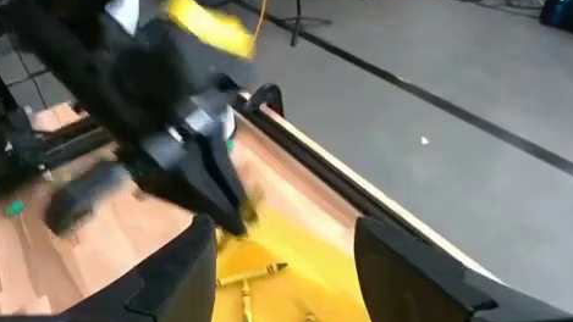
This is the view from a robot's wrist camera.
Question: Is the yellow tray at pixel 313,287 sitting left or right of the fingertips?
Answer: right

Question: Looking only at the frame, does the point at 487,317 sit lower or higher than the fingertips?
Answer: lower

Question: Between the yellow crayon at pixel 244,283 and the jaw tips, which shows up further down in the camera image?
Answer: the yellow crayon at pixel 244,283

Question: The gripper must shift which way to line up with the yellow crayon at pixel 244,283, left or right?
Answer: left

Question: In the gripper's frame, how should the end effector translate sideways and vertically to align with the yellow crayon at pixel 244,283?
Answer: 22 millimetres left, 221 millimetres down

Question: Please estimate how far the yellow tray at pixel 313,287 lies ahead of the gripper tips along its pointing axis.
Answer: 260 millimetres

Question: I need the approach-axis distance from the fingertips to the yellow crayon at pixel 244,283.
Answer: 269 millimetres

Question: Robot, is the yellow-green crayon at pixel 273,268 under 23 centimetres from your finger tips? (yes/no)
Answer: no

